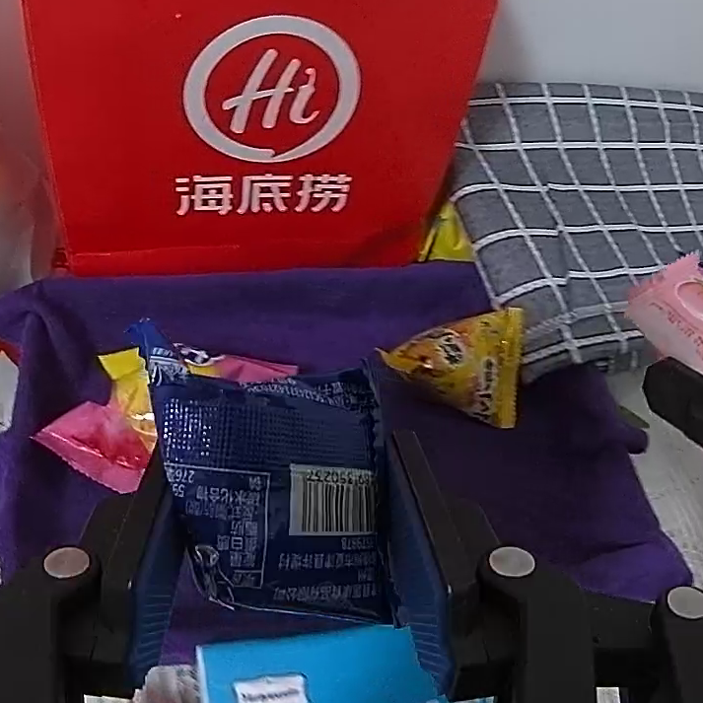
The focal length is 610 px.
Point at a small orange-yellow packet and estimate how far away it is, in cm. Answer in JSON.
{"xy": [469, 363], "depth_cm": 32.2}
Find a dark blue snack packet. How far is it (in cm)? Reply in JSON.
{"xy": [272, 469], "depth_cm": 9.6}
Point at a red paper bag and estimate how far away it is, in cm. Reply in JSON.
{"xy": [255, 20], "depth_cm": 24.9}
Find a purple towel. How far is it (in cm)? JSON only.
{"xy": [556, 487], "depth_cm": 31.8}
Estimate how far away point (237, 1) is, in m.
0.240
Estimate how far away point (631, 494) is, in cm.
28.7
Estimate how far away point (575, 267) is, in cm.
36.7
